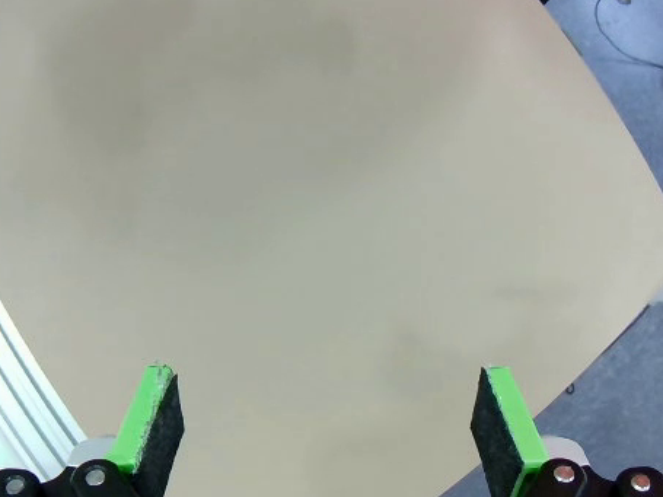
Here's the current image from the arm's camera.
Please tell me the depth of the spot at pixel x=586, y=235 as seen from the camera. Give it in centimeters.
~48.0 cm
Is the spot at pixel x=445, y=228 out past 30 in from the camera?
no
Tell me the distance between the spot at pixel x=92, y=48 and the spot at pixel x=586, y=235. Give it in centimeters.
~49.5 cm
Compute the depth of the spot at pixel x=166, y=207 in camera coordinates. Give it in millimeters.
~418 mm
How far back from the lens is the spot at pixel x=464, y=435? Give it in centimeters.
~44.2 cm
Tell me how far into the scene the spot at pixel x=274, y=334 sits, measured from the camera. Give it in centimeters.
~42.4 cm
